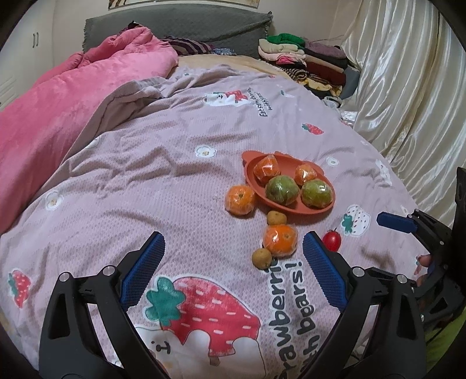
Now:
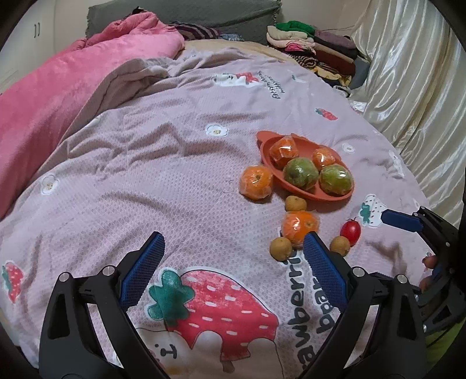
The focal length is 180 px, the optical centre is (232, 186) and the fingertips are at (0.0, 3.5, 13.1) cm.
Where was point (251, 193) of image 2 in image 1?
[235, 210]
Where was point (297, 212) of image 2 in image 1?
[277, 226]
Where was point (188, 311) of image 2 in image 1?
[180, 312]
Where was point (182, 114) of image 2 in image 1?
[174, 137]
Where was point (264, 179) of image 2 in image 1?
[246, 197]
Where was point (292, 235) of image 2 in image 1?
[271, 247]
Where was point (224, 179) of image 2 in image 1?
[211, 197]
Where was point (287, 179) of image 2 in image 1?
[268, 196]
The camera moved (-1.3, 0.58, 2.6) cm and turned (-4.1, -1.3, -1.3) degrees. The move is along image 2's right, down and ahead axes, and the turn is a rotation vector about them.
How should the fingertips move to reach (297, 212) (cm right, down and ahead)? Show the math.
Match in image 1: (277, 226)
Lens distortion: too large to triangulate
Depth by eye ≈ 18.4 cm
Right of the camera ≈ 7.0 cm
Down from the camera ≈ 2.8 cm
From the fingertips = (right, down, depth) - fingertips = (7.0, 2.8, 18.4) - (0.0, 3.5, 13.1) = (7.0, -0.7, 5.3) cm
Between the fingers? no
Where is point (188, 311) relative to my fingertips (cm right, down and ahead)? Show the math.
Match in image 1: (180, 312)
Lens distortion: too large to triangulate
Depth by eye ≈ 12.5 cm
Right of the camera ≈ -3.9 cm
Down from the camera ≈ 10.8 cm
From the fingertips = (right, down, depth) - fingertips = (-3.9, 10.8, 12.5) - (0.0, 3.5, 13.1) = (-3.9, 7.3, -0.6) cm
Between the fingers? no
